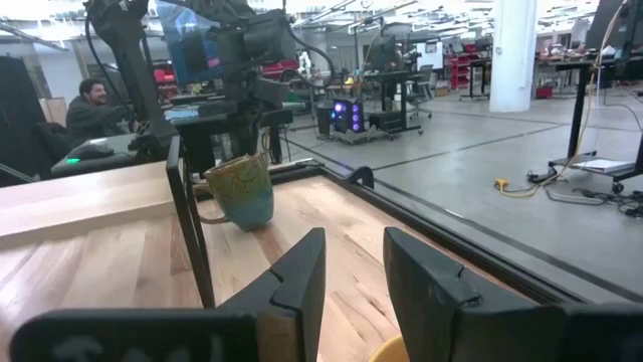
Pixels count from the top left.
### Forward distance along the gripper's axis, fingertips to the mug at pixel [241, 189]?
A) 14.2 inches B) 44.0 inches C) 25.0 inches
A)

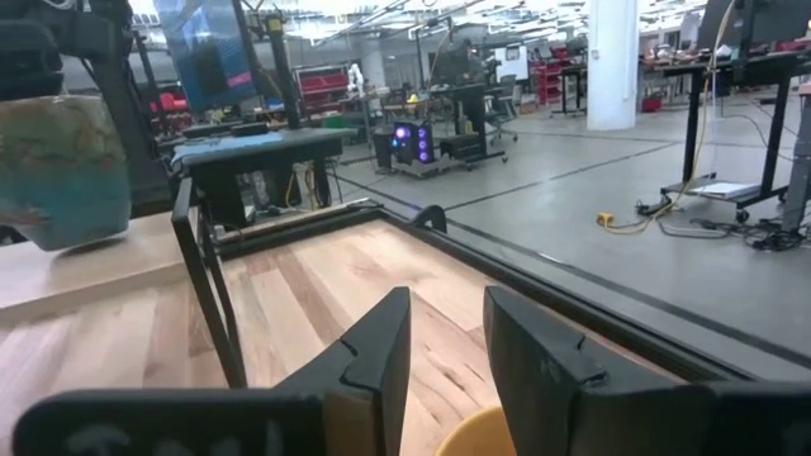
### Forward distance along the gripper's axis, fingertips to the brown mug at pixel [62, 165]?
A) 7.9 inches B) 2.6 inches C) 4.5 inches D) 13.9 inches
A)

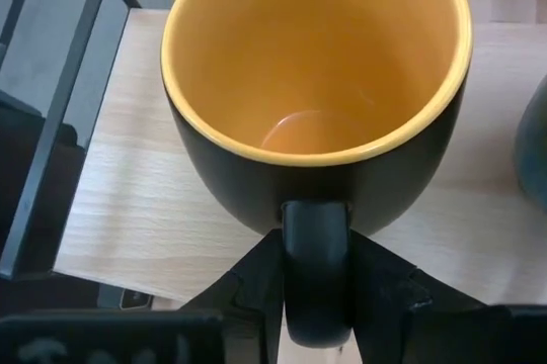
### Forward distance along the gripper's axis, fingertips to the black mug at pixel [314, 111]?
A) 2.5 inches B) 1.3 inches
A)

